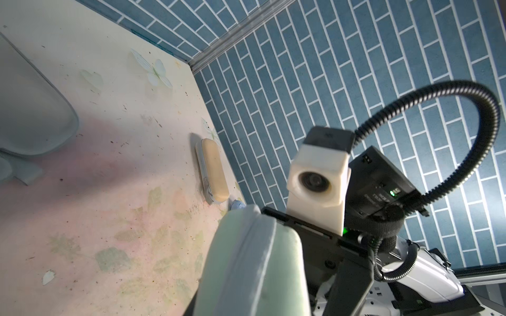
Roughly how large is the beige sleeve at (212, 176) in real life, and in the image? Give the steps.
True span ≈ 16.8 cm
Opposite edges: (203, 139), (219, 203)
Span in the image = √((219 - 203)² + (203 - 139)²) = 66 px
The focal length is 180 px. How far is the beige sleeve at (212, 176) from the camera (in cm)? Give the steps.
Distance = focal length · true span / span in the image = 180 · 16.8 / 66 = 45.8 cm
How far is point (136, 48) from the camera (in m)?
0.422
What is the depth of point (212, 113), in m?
0.724
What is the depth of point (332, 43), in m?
0.563
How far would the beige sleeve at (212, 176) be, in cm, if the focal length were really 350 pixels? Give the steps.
Distance = focal length · true span / span in the image = 350 · 16.8 / 66 = 89.1 cm
